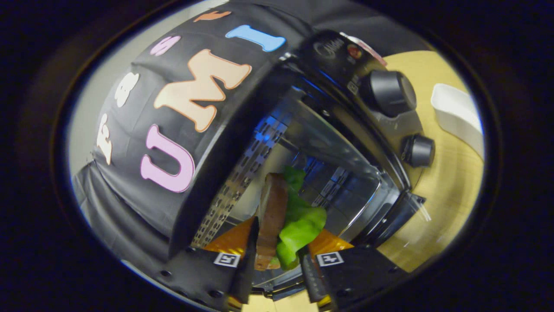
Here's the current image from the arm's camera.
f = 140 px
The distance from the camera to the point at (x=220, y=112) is 466 millimeters.
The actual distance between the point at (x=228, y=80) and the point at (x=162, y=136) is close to 375 millimeters.
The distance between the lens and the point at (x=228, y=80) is 441 millimeters.
